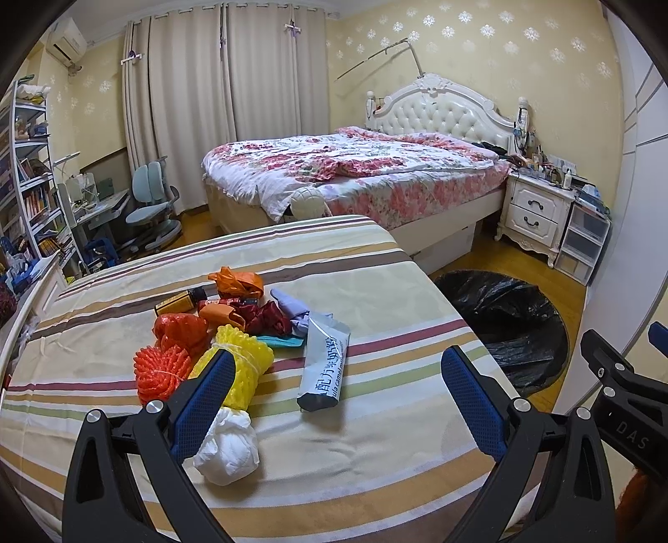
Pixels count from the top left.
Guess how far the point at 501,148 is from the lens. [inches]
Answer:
59.0 in.
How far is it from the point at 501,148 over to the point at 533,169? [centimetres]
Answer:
30.5 cm.
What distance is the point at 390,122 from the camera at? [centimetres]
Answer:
242.1 cm.
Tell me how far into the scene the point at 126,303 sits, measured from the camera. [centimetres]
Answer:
29.9 cm.
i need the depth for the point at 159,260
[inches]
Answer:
15.8 in.
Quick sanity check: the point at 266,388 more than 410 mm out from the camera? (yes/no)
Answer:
No.
